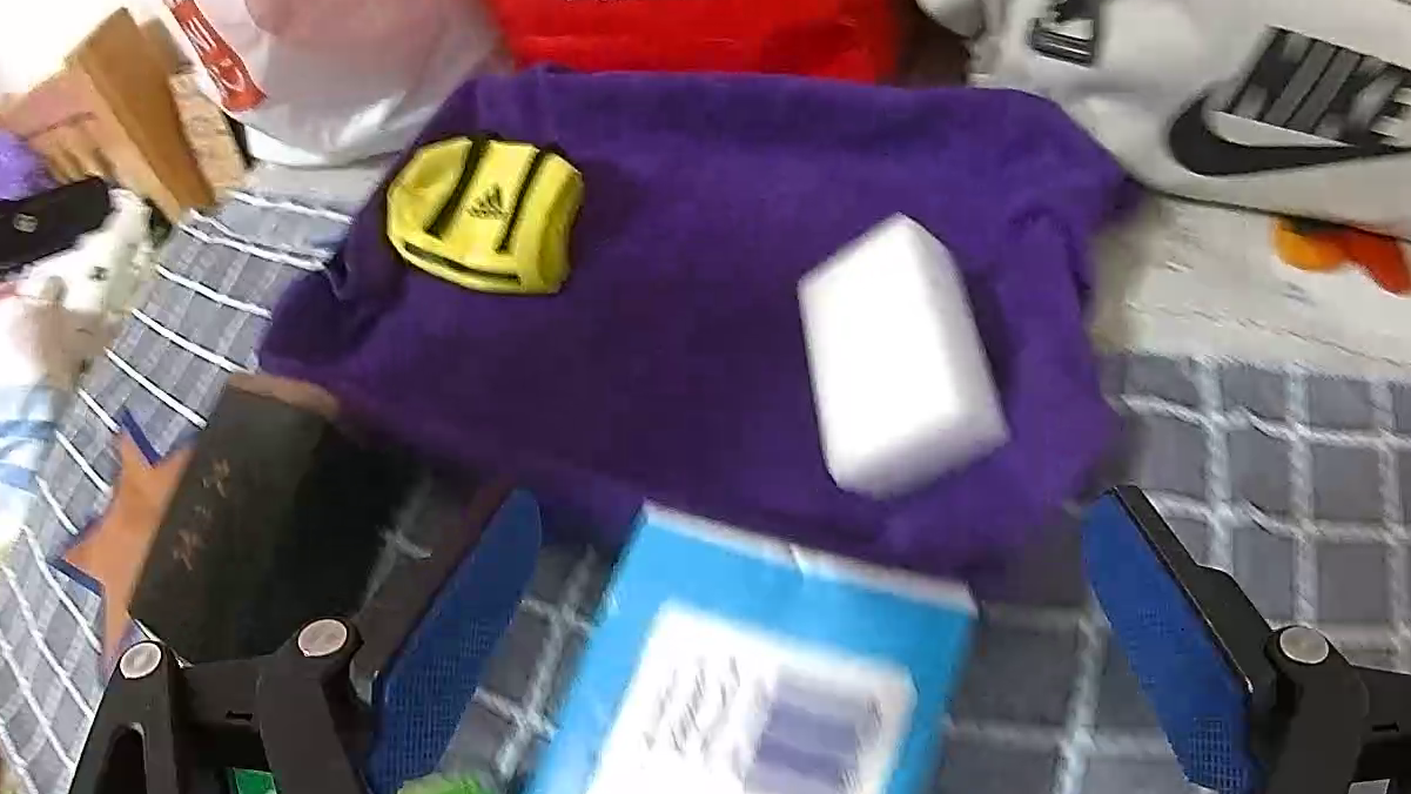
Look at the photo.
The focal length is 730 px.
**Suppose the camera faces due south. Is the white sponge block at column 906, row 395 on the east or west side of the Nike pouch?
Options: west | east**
east

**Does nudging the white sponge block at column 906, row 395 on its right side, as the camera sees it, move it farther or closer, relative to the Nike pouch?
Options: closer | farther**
farther

